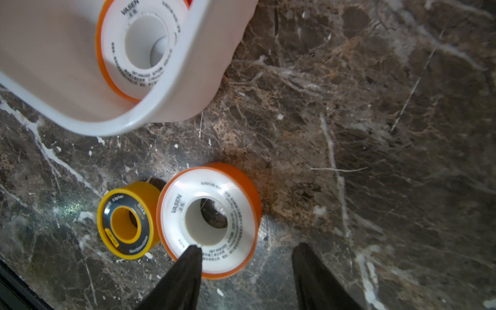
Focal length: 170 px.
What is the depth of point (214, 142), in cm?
13.6
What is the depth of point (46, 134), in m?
0.171
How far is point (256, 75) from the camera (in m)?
0.124
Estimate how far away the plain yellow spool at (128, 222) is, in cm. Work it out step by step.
True size ≈ 5.6 cm
Endpoints: (128, 185), (128, 259)
Size in the image = 259 − 185 = 74 px
Depth = focal length × true size / size in the image = 170 × 5.6 / 74 = 12.9 cm
